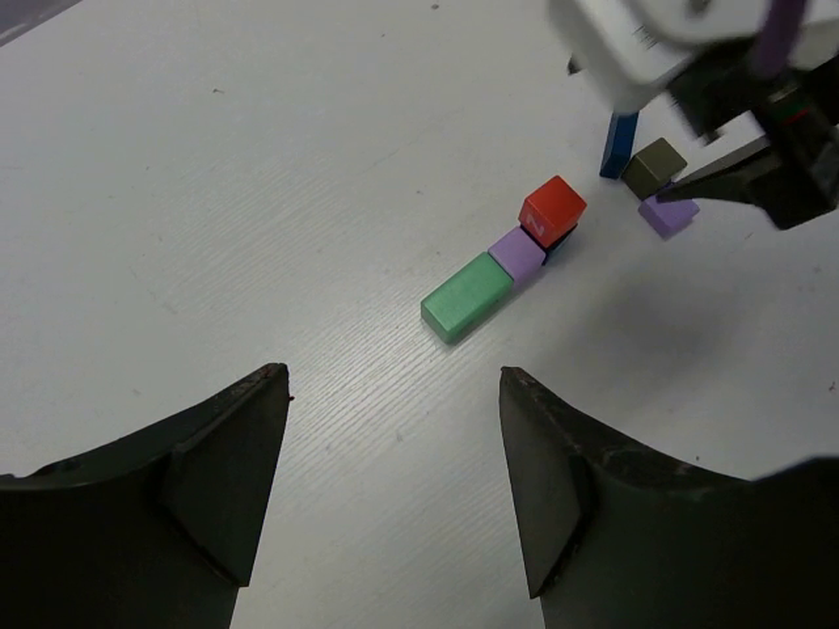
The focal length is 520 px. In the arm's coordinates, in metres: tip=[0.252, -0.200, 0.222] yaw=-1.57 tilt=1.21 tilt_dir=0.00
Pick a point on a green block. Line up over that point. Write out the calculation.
Green block: pixel (476, 288)
Spot straight below the gripper: (403, 442)
Error right in the image ≈ 0.050 m
Error up in the image ≈ 0.099 m
Image right, in the arm's axes = (cos(yaw), sin(yaw)) = (cos(-1.57), sin(-1.57)) = (0.001, -1.000)
Image up, in the arm's axes = (-sin(yaw), cos(yaw)) = (1.000, 0.001)
Move = error right · image right + error up · image up = 0.050 · (0.001, -1.000) + 0.099 · (1.000, 0.001) = (0.099, -0.050) m
New position = tip + move = (0.252, -0.200) + (0.099, -0.050) = (0.351, -0.250) m
Length of the move = √(0.099² + (-0.050)²) = 0.111 m
Lined up before the move (within 0.02 m)? 0.111 ≥ 0.02, so no
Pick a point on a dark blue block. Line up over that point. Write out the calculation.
Dark blue block: pixel (622, 127)
Spot straight below the gripper: (403, 442)
Error right in the image ≈ 0.163 m
Error up in the image ≈ 0.225 m
Image right, in the arm's axes = (cos(yaw), sin(yaw)) = (cos(-1.57), sin(-1.57)) = (0.001, -1.000)
Image up, in the arm's axes = (-sin(yaw), cos(yaw)) = (1.000, 0.001)
Move = error right · image right + error up · image up = 0.163 · (0.001, -1.000) + 0.225 · (1.000, 0.001) = (0.225, -0.163) m
New position = tip + move = (0.252, -0.200) + (0.225, -0.163) = (0.477, -0.363) m
Length of the move = √(0.225² + (-0.163)²) = 0.278 m
Lined up before the move (within 0.02 m)? 0.278 ≥ 0.02, so no
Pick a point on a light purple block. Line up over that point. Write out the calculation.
Light purple block: pixel (517, 254)
Spot straight below the gripper: (403, 442)
Error right in the image ≈ 0.079 m
Error up in the image ≈ 0.124 m
Image right, in the arm's axes = (cos(yaw), sin(yaw)) = (cos(-1.57), sin(-1.57)) = (0.001, -1.000)
Image up, in the arm's axes = (-sin(yaw), cos(yaw)) = (1.000, 0.001)
Move = error right · image right + error up · image up = 0.079 · (0.001, -1.000) + 0.124 · (1.000, 0.001) = (0.124, -0.079) m
New position = tip + move = (0.252, -0.200) + (0.124, -0.079) = (0.376, -0.279) m
Length of the move = √(0.124² + (-0.079)²) = 0.147 m
Lined up before the move (within 0.02 m)? 0.147 ≥ 0.02, so no
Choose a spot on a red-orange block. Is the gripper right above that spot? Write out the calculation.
Red-orange block: pixel (552, 210)
Spot straight below the gripper: (403, 442)
Error right in the image ≈ 0.097 m
Error up in the image ≈ 0.141 m
Image right, in the arm's axes = (cos(yaw), sin(yaw)) = (cos(-1.57), sin(-1.57)) = (0.001, -1.000)
Image up, in the arm's axes = (-sin(yaw), cos(yaw)) = (1.000, 0.001)
Move = error right · image right + error up · image up = 0.097 · (0.001, -1.000) + 0.141 · (1.000, 0.001) = (0.141, -0.097) m
New position = tip + move = (0.252, -0.200) + (0.141, -0.097) = (0.393, -0.297) m
Length of the move = √(0.141² + (-0.097)²) = 0.171 m
Lined up (within 0.02 m)? 0.171 ≥ 0.02, so no
